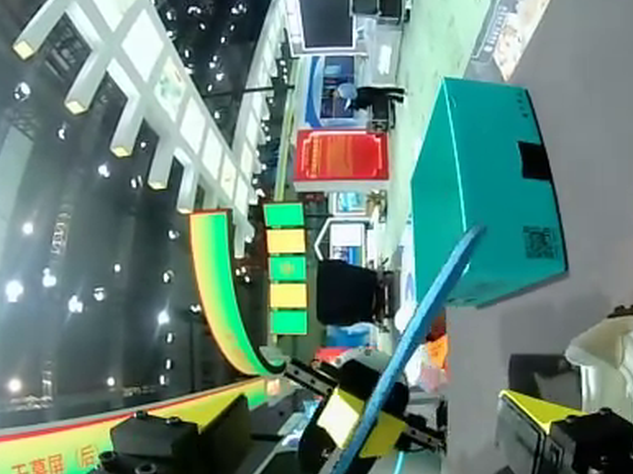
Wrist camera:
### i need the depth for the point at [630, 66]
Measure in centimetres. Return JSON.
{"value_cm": 20.5}

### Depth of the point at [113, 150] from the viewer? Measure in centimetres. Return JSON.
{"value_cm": 576.2}

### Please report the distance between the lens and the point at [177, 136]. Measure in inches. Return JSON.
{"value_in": 282.9}

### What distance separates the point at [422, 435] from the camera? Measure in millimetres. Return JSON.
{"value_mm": 229}

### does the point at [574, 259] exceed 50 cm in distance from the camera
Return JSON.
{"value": false}

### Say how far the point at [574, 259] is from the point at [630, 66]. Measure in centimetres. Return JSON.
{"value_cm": 24.4}

